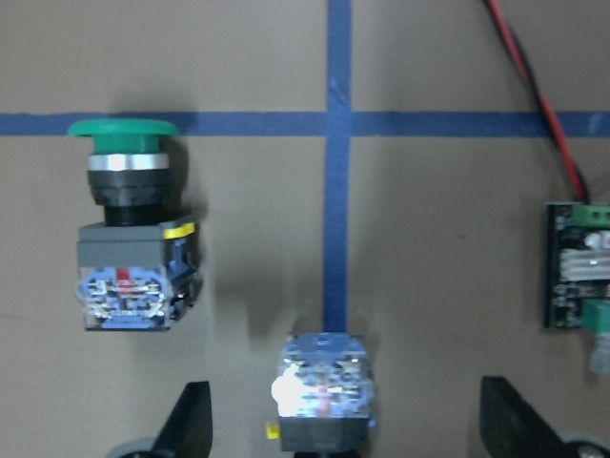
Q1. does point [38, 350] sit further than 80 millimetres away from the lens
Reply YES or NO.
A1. YES.

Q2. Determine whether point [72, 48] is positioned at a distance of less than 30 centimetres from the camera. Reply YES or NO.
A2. YES.

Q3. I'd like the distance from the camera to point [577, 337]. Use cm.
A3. The z-distance from the camera to point [577, 337] is 17.8 centimetres.

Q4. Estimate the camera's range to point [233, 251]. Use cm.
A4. Point [233, 251] has a depth from the camera of 18.7 centimetres.

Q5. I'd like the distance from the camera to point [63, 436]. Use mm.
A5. From where the picture was taken, point [63, 436] is about 199 millimetres away.

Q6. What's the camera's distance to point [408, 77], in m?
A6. The depth of point [408, 77] is 0.176 metres.

